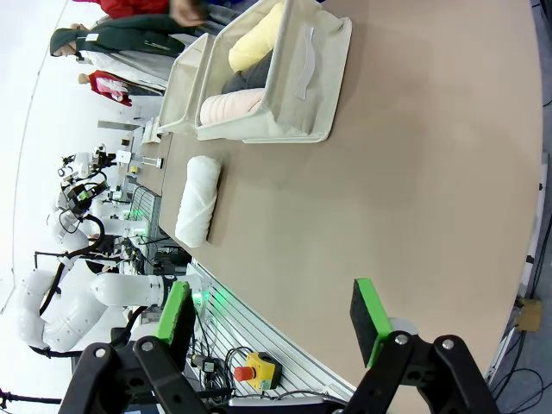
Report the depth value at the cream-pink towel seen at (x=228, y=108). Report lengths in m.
0.50 metres

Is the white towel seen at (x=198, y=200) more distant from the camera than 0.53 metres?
yes

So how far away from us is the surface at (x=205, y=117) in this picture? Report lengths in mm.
569 millimetres

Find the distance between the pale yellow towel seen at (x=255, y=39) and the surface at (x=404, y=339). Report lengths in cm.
52 centimetres

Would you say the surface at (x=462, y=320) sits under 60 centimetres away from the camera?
yes

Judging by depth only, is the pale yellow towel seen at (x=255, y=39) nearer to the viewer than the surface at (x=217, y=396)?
yes

